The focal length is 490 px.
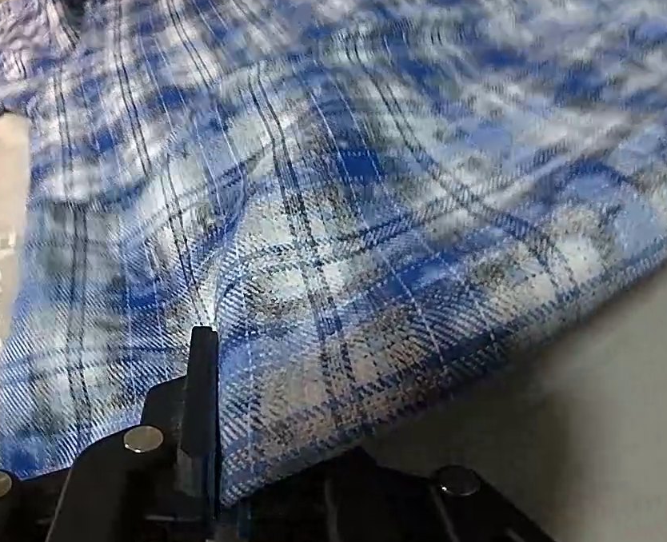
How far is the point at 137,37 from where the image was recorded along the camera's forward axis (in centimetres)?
27.7

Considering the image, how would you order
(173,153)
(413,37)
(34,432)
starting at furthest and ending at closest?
(413,37)
(173,153)
(34,432)

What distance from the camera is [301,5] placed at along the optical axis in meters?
0.269

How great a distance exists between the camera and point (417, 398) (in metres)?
0.108

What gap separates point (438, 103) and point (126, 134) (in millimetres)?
152

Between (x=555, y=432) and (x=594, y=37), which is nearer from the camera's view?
(x=555, y=432)

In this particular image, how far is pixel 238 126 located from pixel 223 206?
0.148 ft

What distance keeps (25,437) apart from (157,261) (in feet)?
0.277

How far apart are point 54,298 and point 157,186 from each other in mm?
66

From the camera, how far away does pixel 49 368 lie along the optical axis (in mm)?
151

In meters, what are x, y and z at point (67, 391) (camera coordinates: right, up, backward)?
(-0.088, -0.044, -0.147)

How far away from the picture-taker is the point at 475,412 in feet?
0.498

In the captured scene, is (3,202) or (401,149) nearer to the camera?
(401,149)

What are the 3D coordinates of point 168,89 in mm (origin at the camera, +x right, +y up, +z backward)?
(-85, 95, -236)

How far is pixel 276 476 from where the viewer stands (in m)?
0.086

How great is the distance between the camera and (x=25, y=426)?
139 millimetres

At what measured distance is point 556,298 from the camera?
124 mm

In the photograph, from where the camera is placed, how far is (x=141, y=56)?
10.27 inches

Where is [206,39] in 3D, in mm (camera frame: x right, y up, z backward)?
(-72, 138, -263)

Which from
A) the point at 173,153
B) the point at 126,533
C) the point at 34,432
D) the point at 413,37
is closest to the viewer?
the point at 126,533

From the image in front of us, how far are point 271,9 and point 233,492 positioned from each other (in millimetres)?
277

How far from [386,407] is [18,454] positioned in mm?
123

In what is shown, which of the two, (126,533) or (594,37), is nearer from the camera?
(126,533)
